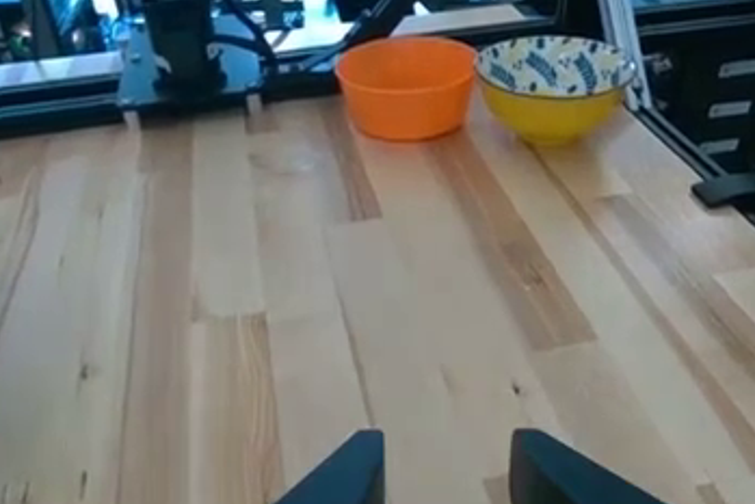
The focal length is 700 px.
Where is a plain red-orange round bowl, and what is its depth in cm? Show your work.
Location: (409, 96)
Endpoints: (342, 88), (470, 88)
Apparent size = 470 - 342 = 128 px
Real size ≈ 10.1 cm
Distance from the camera = focal length * real size / apparent size = 700 * 10.1 / 128 = 55.2 cm
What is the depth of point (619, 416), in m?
0.34
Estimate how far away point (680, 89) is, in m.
0.71
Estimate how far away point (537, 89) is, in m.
0.58
